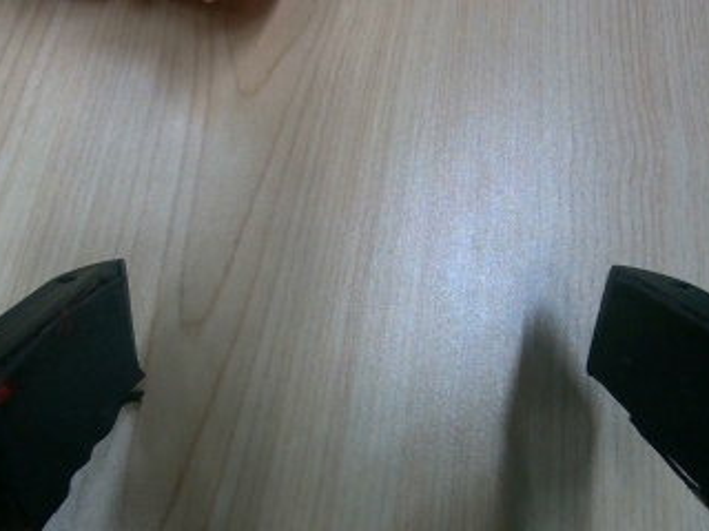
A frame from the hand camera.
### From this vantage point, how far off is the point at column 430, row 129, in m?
around 0.119 m

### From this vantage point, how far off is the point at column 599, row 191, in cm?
around 11.9 cm

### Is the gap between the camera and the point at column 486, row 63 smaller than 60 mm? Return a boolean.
false

